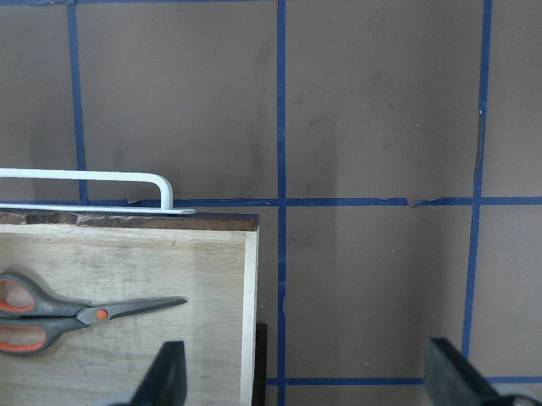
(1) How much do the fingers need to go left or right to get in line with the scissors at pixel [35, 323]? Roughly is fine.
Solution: Left by 23 centimeters
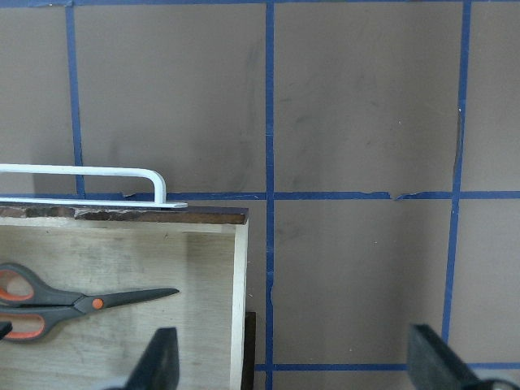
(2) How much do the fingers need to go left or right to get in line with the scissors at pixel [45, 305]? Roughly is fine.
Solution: Left by 22 centimeters
